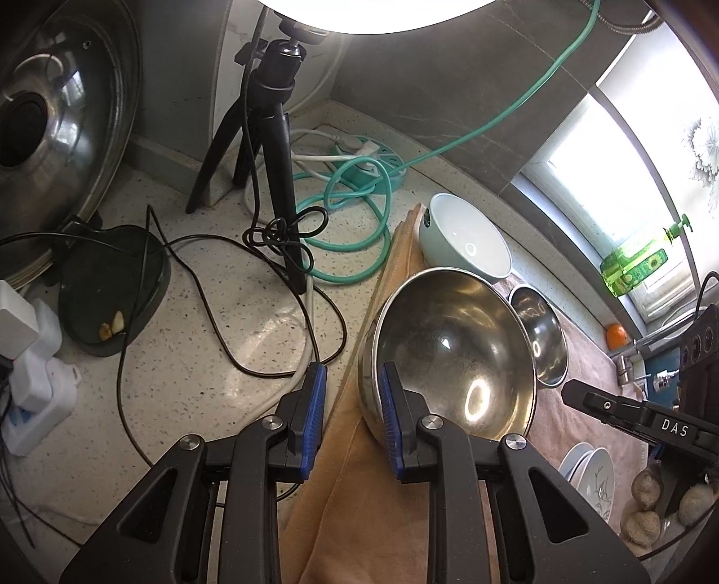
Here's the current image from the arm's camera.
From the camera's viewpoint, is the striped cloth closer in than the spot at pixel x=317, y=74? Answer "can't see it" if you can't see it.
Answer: can't see it
Looking at this photo, what's the depth of the large steel bowl? Answer "can't see it" if you can't see it.
Answer: 0.197 metres.
How far apart, point to point, are the spot at pixel x=241, y=423 and the spot at pixel x=290, y=184?
Answer: 0.187 metres.
Is a speckled counter visible?
Answer: Yes.
At what distance from the camera does the black tripod appear? Answer "can't see it" if you can't see it.
Answer: 0.156 metres.
